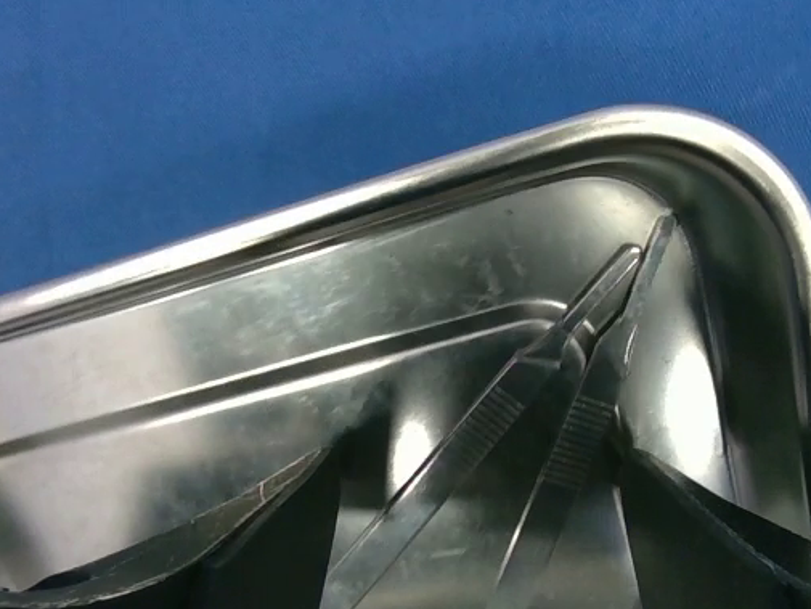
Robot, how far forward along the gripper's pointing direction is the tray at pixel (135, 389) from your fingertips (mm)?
Around 15 mm to go.
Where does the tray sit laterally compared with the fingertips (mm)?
My estimate is 83 mm left.
